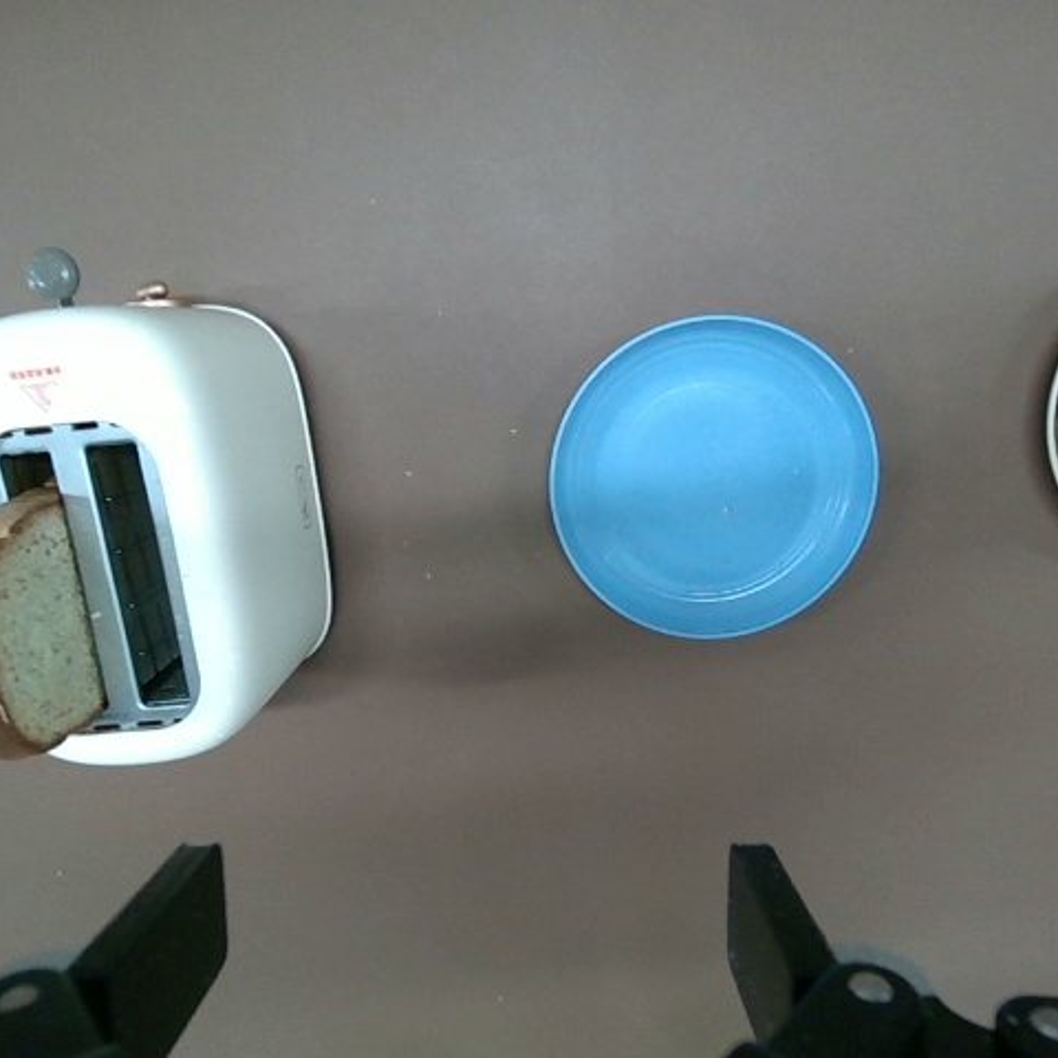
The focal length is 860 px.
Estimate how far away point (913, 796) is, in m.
0.588
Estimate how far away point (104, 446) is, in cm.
39.7
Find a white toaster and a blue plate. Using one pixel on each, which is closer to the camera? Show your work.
White toaster: at (162, 408), depth ~ 38.3 cm
Blue plate: at (715, 457), depth ~ 53.2 cm
Comparison: 38.3 < 53.2
Answer: white toaster
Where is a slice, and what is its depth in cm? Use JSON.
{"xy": [9, 622], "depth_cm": 35.2}
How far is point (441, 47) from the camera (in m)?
0.487
